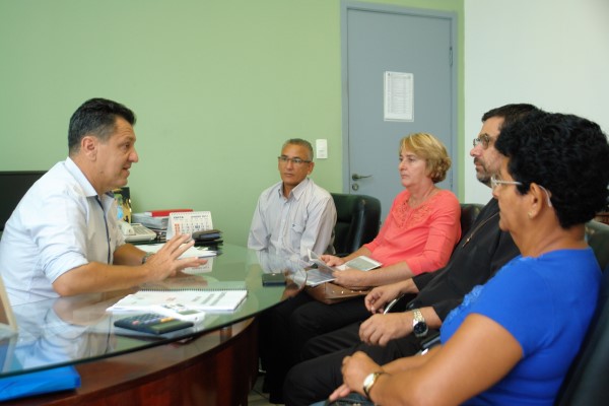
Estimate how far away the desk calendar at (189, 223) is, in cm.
297.5
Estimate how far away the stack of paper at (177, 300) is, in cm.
142.4
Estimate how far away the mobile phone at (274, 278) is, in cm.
172.0
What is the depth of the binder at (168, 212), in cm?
321.9
